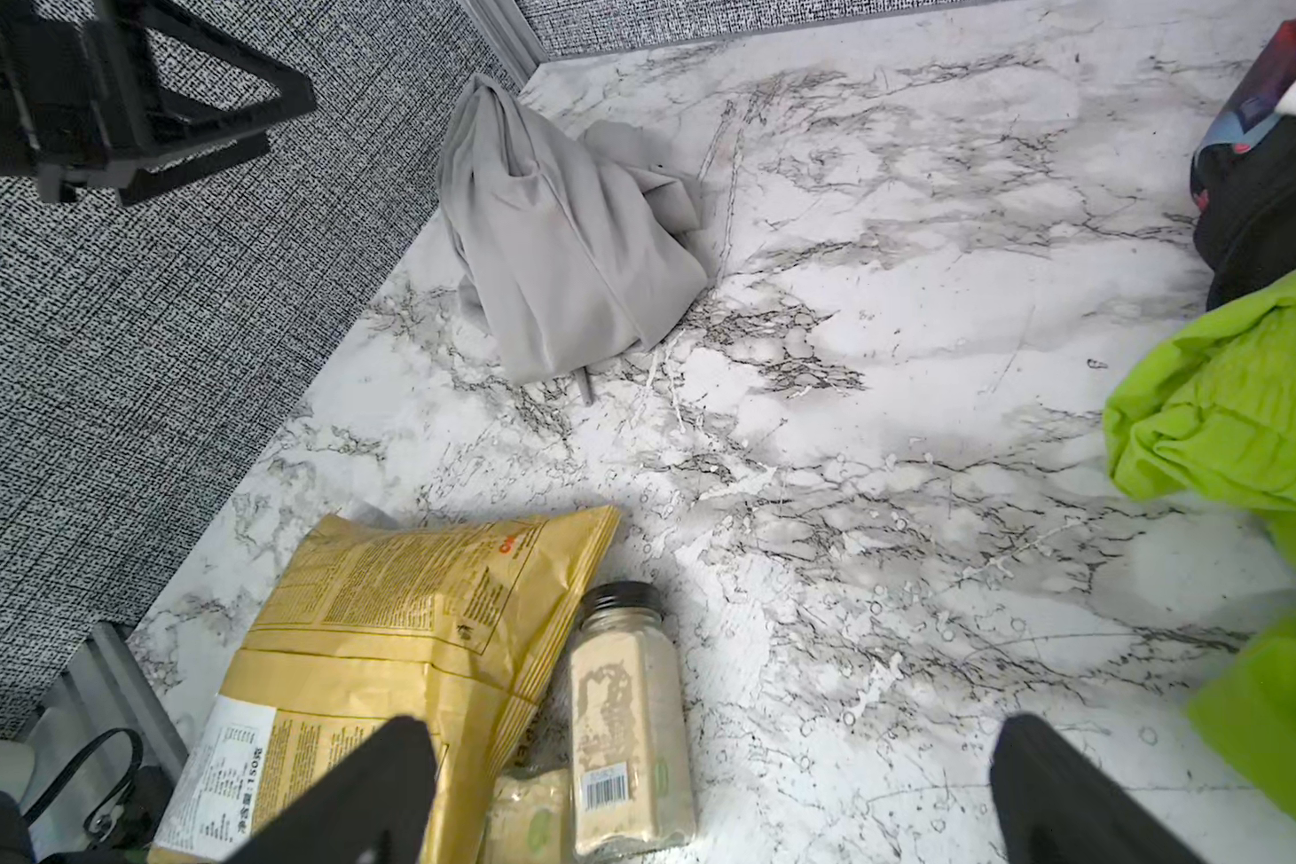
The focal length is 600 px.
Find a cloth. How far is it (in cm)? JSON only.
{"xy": [583, 284], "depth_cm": 38.0}
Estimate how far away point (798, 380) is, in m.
0.359
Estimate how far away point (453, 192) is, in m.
0.415
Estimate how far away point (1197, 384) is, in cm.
21.6
